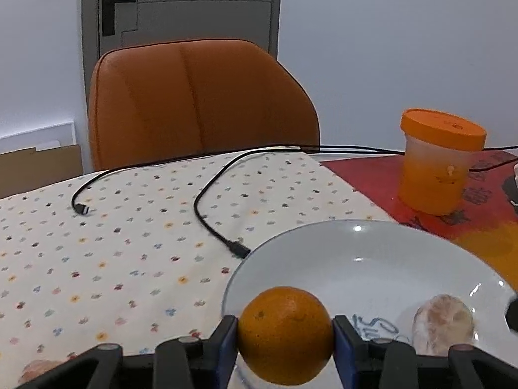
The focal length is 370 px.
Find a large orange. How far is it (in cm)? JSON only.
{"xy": [284, 326], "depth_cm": 12.7}
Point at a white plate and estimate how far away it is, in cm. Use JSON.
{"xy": [372, 273], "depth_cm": 28.8}
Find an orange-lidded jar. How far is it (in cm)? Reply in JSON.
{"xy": [441, 142], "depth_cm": 35.7}
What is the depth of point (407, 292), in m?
0.274
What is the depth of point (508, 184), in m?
0.522
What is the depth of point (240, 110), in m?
0.684
